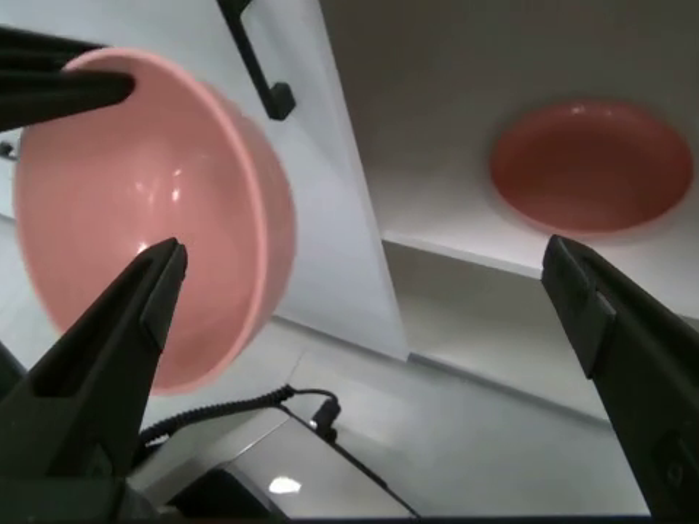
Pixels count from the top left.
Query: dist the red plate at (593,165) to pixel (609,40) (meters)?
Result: I get 0.173 m.
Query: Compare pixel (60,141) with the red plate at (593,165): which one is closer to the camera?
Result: Pixel (60,141) is closest.
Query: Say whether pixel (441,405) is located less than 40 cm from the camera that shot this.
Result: nope
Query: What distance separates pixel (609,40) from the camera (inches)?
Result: It's roughly 20.4 in from the lens.
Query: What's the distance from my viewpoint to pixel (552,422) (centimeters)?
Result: About 69.4 cm.
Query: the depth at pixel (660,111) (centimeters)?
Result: Estimated at 45.7 cm.
